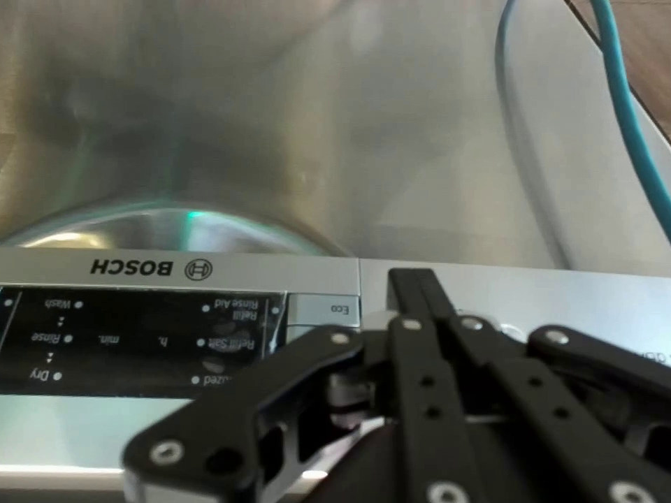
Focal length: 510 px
Which is farther out, pixel [353, 131] or pixel [105, 272]? Tell me briefly.

Pixel [353, 131], I'd say.

Seen from the camera, which is farther off, pixel [432, 128] or pixel [224, 232]? Tell me briefly.

Farther: pixel [432, 128]

Which is more close to camera, pixel [329, 142] or pixel [569, 428]? Tell me briefly.

Pixel [569, 428] is nearer the lens.

